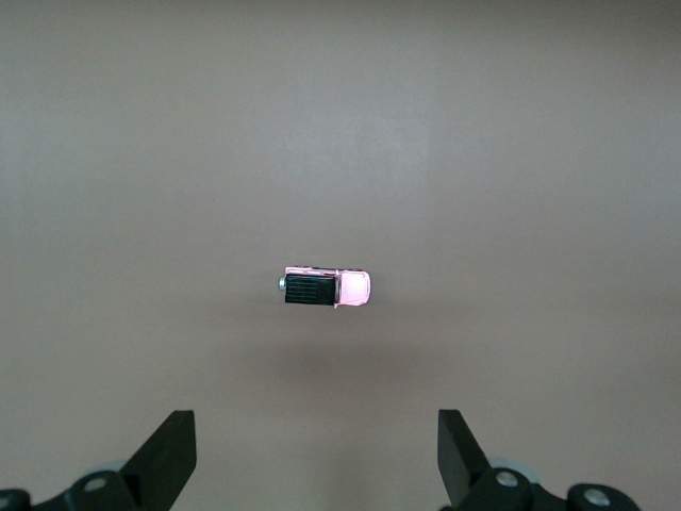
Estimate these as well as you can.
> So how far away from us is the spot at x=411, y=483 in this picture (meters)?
0.669 meters
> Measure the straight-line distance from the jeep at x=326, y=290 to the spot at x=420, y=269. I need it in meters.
0.150 meters
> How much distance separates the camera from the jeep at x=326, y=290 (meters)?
0.584 meters
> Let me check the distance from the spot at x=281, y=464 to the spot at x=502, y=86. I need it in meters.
0.674 meters
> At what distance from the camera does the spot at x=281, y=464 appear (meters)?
0.669 meters
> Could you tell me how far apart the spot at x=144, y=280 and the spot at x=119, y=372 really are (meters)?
0.157 meters
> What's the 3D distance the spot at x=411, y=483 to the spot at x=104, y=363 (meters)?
0.531 meters
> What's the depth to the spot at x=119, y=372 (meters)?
0.656 meters
